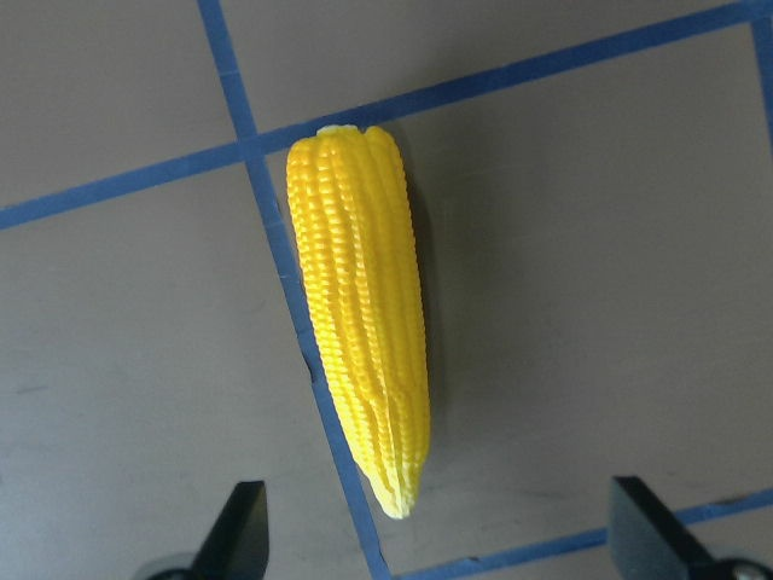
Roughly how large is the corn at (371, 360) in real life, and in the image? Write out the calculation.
Actual size ≈ 18.2 cm
Opposite edges: (337, 125), (395, 517)
Size in pixels = √((395 − 337)² + (517 − 125)²) = 396 px
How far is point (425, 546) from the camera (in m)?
0.299
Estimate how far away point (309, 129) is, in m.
0.262
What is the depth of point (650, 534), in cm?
12.2
